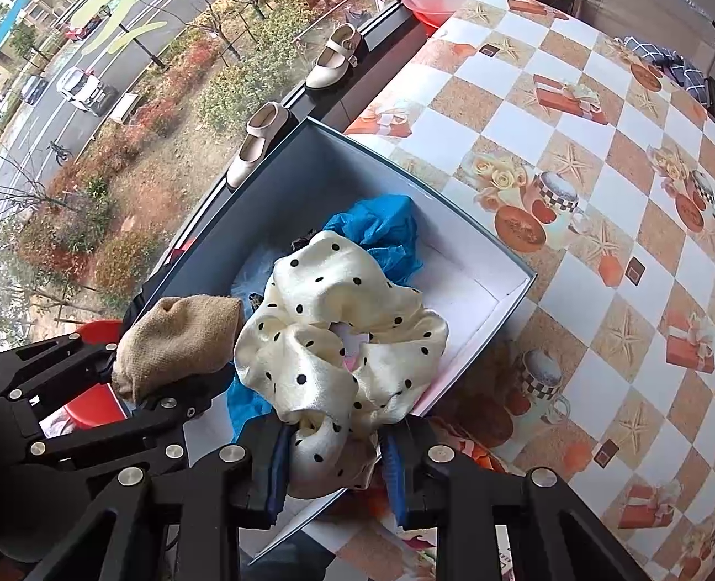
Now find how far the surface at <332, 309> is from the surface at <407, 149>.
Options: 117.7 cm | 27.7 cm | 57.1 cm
27.7 cm
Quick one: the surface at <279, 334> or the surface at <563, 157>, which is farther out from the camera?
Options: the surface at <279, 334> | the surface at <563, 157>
the surface at <563, 157>
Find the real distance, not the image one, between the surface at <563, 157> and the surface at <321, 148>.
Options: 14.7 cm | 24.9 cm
24.9 cm
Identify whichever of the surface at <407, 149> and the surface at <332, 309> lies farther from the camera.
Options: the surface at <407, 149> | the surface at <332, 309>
the surface at <407, 149>
